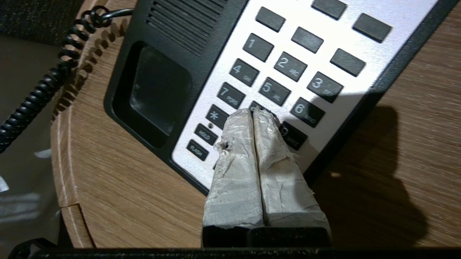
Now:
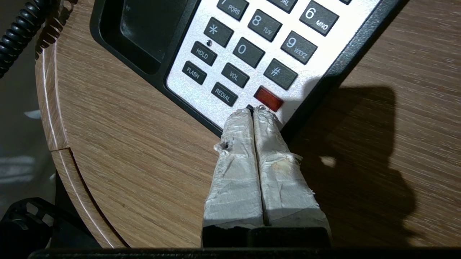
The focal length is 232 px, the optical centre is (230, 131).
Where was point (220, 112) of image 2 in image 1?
hidden
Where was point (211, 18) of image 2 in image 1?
[212, 105]
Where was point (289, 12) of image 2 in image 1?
[280, 103]
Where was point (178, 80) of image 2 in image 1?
[182, 156]
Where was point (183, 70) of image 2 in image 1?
[187, 147]
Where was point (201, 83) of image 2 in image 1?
[203, 160]
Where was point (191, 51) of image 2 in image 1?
[194, 132]
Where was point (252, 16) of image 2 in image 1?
[248, 104]
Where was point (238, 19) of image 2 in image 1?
[236, 105]
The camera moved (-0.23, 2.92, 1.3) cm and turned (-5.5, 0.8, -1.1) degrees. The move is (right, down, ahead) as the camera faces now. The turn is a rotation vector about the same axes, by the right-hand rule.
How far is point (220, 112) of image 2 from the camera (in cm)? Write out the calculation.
Match in image 1: hidden, so can't triangulate
Estimated depth ≈ 13.0 cm
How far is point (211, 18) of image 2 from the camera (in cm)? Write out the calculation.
Match in image 1: (212, 105)
Lens distortion: small
Without the rotation = (212, 105) rotated by (5.5, -0.8, 1.1) degrees = (209, 82)
Disparity in y = 82 - 18 = 64 px
Pixels from centre = 82 - 131 = -49 px
Depth = (focal length * move down - pixels from centre * move ahead) / disparity = (232 * 2.92 - (-49) * 1.3) / 64 = (677.44 - (-63.7)) / 64 = 741.14 / 64 = 11.6 cm
